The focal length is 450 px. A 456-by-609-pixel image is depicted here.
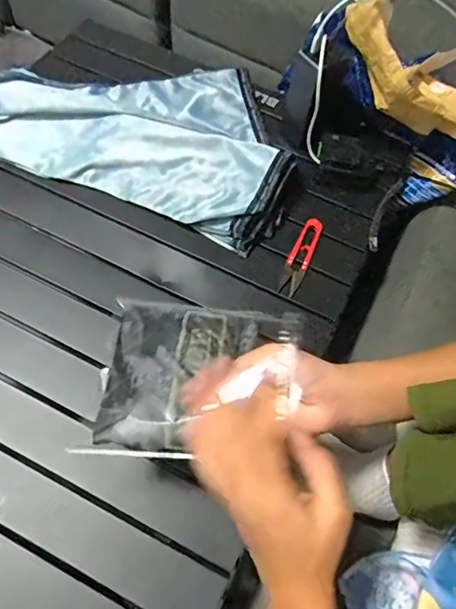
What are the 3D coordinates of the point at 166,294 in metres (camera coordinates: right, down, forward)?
(-0.074, -0.012, 0.553)

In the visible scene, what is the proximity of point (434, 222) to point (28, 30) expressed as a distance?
1335 mm

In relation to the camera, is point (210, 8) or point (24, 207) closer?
point (24, 207)

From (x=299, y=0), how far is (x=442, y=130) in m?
0.616

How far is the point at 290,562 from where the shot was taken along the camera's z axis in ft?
0.891

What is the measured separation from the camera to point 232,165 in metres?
0.608

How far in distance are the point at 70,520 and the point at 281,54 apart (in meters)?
1.016

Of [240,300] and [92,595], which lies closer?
[92,595]

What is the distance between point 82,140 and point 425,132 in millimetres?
480

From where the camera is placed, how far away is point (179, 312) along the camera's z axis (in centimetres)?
39.6

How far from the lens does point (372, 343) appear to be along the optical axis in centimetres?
64.1

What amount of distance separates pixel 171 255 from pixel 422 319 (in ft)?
1.155

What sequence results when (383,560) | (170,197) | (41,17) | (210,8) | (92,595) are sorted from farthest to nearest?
(41,17) → (210,8) → (170,197) → (383,560) → (92,595)

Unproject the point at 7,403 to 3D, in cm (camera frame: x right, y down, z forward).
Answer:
(-22.7, 10.2, 46.9)

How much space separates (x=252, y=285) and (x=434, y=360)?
245 millimetres

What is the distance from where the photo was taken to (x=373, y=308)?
0.635 m

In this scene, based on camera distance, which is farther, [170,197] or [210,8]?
[210,8]

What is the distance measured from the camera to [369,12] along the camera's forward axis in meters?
0.564

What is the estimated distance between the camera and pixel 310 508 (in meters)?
0.273

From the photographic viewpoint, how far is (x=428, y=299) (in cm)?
62.3

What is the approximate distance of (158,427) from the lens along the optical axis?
0.351m

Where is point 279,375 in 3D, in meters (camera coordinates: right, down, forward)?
(0.039, 0.053, 0.340)

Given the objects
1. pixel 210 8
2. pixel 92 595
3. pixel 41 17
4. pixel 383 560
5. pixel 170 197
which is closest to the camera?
pixel 92 595
